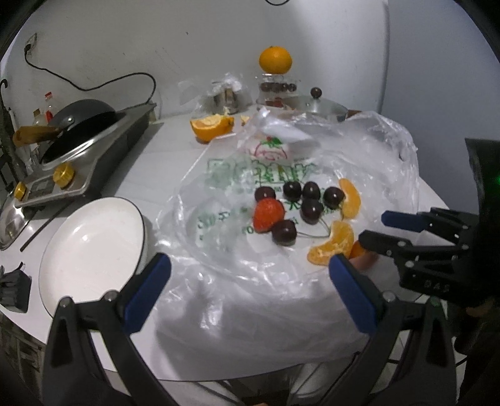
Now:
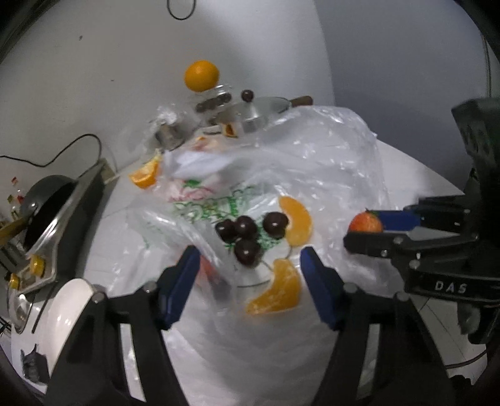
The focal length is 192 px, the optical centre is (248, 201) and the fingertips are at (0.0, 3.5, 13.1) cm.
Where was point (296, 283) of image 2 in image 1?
[353, 240]
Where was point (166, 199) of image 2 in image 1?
[243, 148]
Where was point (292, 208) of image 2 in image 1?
[349, 188]
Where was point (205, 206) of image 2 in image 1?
[269, 167]
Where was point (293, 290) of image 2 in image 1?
[353, 243]
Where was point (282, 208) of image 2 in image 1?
[340, 186]
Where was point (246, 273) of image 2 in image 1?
[306, 227]
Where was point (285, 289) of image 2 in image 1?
[348, 239]
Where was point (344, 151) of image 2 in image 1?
[392, 156]
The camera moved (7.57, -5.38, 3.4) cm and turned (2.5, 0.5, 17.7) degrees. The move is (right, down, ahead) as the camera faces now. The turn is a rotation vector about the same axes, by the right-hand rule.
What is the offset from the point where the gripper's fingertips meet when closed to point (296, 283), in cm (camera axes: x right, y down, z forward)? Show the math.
Same point in image 1: (353, 240)
Lens distortion: too large to triangulate
Depth by eye: about 14.0 cm
Right of the camera: about 3.8 cm
Down from the camera: about 6.6 cm
From the fingertips = (right, down, depth) - fingertips = (3.8, 6.6, 14.0) - (0.0, 3.5, 13.1) = (3.8, 3.1, 0.9) cm
Would the fingertips close on that exact spot? no
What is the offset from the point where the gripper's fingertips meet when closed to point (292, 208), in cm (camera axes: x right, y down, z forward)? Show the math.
Same point in image 1: (349, 188)
Lens distortion: too large to triangulate
Depth by eye: about 20.0 cm
Right of the camera = (x - centre x) * depth / focal length = (292 - 248) * 20.0 / 192 = 4.6 cm
Down from the camera = (y - centre y) * depth / focal length = (208 - 201) * 20.0 / 192 = 0.7 cm
From the fingertips = (right, down, depth) - fingertips = (4.6, 0.7, 20.0) - (0.0, 3.5, 13.1) = (4.6, -2.8, 6.9) cm
Would the fingertips close on that exact spot? no
